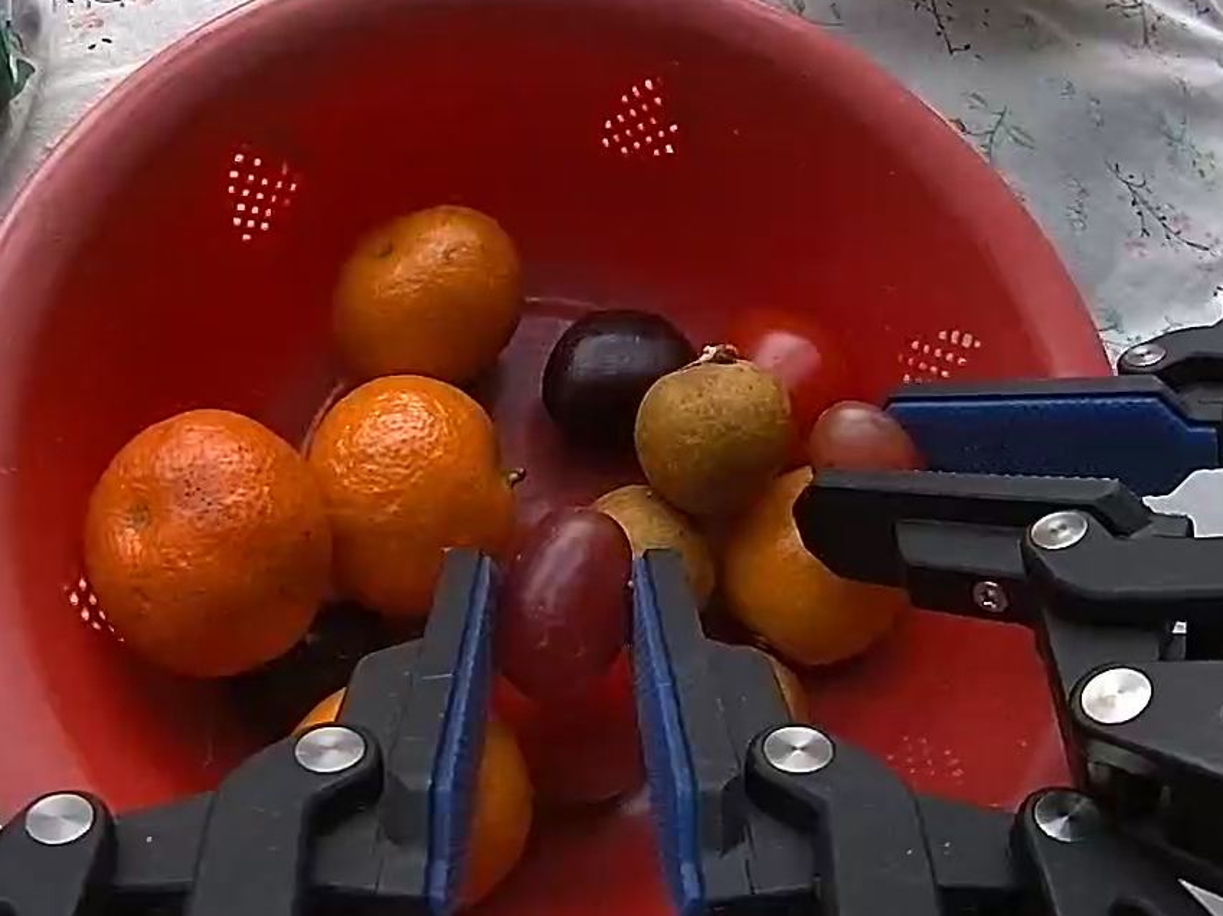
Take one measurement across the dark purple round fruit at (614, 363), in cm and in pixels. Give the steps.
Real size ≈ 2.8 cm
Edges: (565, 435), (649, 313)
Apparent size = √((649 − 565)² + (435 − 313)²) = 148 px
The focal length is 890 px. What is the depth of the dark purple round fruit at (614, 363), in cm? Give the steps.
Distance = focal length × real size / apparent size = 890 × 2.8 / 148 = 16.8 cm
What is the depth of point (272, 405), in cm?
16.6
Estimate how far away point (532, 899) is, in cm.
12.6
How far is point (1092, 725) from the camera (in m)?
0.065
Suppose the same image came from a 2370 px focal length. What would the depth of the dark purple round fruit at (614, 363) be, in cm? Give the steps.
Distance = focal length × real size / apparent size = 2370 × 2.8 / 148 = 44.8 cm
